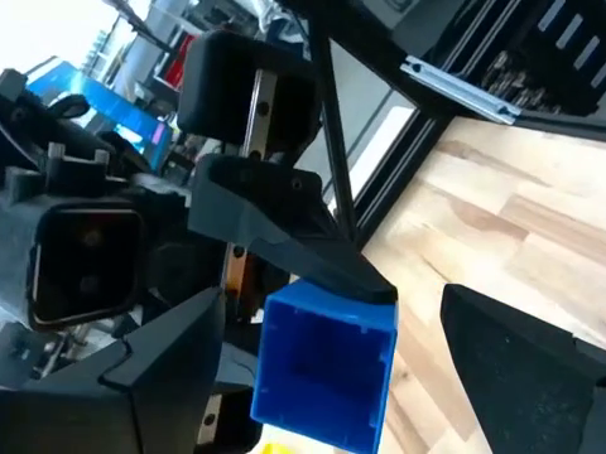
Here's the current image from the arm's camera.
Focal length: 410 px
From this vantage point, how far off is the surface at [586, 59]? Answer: approx. 55.6 cm
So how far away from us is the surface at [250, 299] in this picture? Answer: approx. 18.5 cm
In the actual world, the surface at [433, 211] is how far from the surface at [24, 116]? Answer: approx. 43.4 cm
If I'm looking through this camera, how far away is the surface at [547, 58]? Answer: approx. 54.9 cm
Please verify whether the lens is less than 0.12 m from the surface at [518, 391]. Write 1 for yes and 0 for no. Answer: 1
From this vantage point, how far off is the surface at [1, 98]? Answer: approx. 17.9 cm
